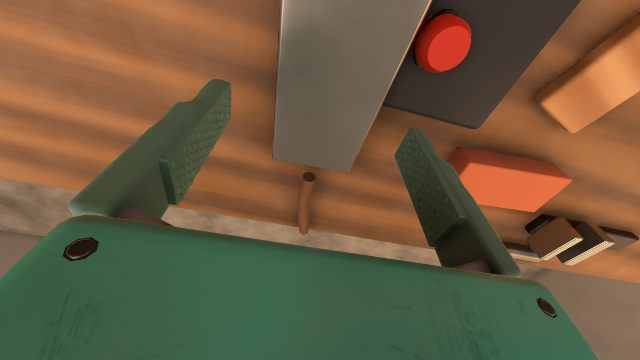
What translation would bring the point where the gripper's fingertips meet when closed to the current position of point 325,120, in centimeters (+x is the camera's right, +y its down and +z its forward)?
(0.3, -0.8, 2.4)

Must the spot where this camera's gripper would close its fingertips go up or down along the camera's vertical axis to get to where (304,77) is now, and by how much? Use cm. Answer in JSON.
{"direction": "up", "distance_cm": 2.7}

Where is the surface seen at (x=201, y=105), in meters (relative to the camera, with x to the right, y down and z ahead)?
(-0.051, -0.032, 0.101)

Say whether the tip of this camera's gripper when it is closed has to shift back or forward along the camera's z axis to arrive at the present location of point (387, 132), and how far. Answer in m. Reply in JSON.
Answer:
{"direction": "forward", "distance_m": 0.064}

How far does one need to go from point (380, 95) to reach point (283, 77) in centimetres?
6.1

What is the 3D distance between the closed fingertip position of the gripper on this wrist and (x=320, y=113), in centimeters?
2.3

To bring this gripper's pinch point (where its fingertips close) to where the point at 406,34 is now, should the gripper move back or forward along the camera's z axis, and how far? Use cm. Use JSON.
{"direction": "back", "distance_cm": 2.2}

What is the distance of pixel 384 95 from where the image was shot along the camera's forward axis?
14.8 centimetres

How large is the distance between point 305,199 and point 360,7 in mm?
161

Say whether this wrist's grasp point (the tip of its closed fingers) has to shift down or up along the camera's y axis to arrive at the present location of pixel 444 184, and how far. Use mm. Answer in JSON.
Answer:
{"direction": "down", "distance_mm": 36}

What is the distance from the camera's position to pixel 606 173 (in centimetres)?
23.4

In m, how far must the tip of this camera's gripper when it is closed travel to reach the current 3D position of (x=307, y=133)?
0.037

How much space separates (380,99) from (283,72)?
2.45 inches

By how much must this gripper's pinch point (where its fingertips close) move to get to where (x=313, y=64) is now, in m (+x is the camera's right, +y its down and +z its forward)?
(-0.005, -0.032, -0.007)

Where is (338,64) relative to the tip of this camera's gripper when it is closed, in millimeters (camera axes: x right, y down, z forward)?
(10, -31, -8)

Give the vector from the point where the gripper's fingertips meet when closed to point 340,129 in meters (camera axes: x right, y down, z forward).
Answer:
(0.014, -0.003, 0.030)

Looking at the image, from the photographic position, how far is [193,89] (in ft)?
0.598

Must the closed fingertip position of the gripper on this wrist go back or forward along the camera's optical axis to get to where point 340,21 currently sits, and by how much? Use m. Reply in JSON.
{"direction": "back", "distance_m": 0.025}

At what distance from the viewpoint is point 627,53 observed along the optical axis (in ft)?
0.496

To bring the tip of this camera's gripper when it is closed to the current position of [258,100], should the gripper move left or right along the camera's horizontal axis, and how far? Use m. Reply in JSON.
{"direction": "left", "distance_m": 0.050}
